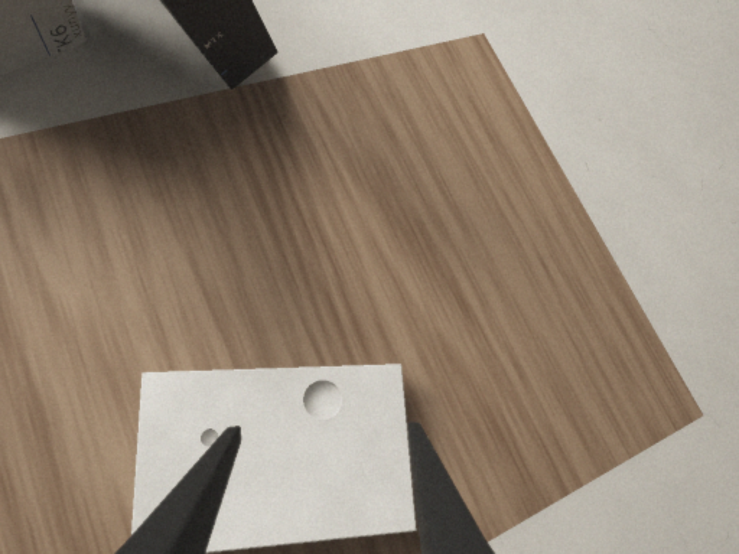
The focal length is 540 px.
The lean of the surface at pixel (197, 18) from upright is 0 deg.
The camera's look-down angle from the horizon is 67 deg.
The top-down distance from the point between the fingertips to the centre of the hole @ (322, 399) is 0.9 in.
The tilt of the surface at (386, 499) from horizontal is 0 deg.
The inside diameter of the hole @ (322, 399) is 0.6 in.
